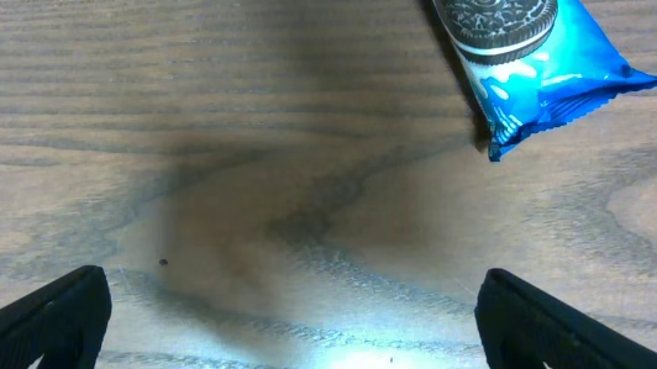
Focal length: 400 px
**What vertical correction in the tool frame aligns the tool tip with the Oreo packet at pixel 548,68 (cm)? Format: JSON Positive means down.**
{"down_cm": -3.9}

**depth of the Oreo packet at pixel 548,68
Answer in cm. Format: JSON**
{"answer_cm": 12.8}

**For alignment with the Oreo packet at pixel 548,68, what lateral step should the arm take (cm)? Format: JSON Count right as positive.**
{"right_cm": 8.4}

